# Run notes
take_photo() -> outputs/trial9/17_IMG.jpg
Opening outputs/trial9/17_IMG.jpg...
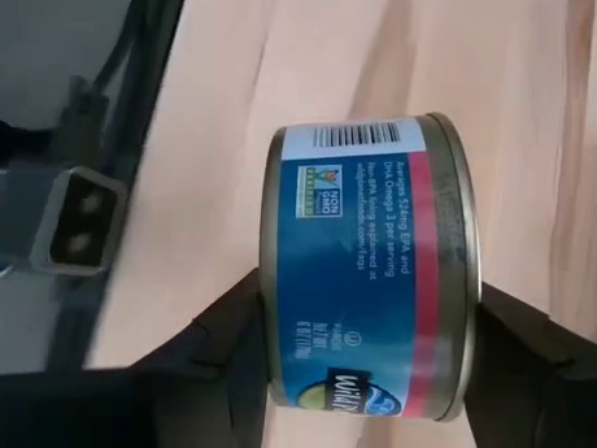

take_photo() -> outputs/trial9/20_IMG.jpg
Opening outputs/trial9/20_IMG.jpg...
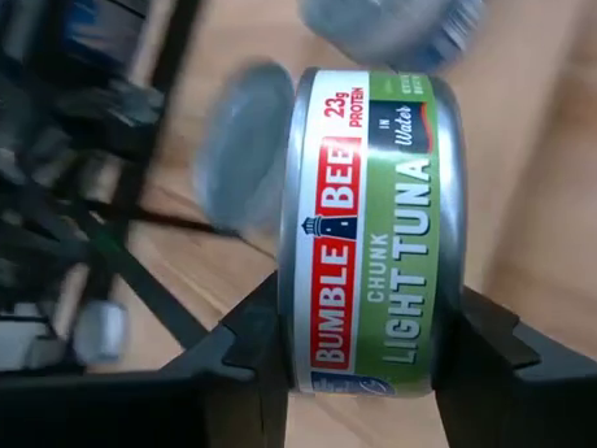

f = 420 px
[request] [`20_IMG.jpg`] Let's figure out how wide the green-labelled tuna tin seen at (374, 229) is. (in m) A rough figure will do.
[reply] 0.03 meters.
